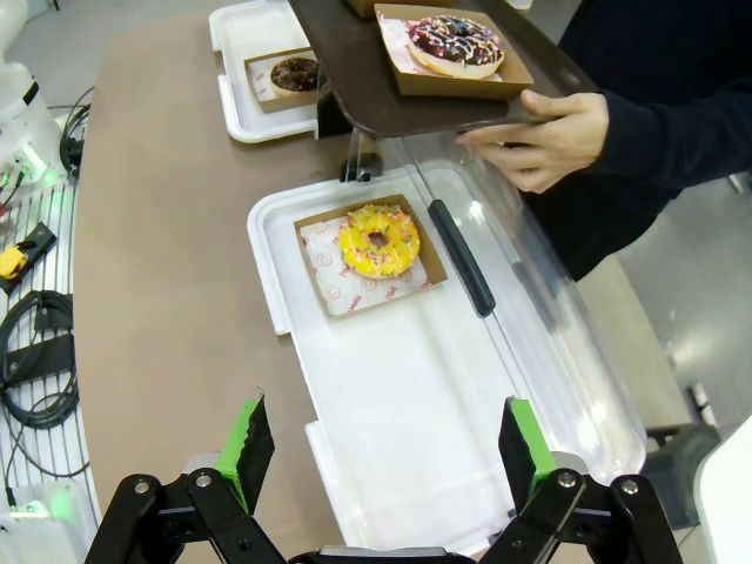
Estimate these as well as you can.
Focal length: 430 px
Am I right that the yellow donut at (380,241) is wider than 5.7 inches? Reply YES or NO. -> NO
Could you work out the distance between the white case tray at (254,28) and the yellow donut at (380,241)? Tell me briefly. -> 22.4 inches
Estimate the distance from the camera to the sprinkled donut at (452,46). Tell me briefly. -> Close to 13.2 inches.
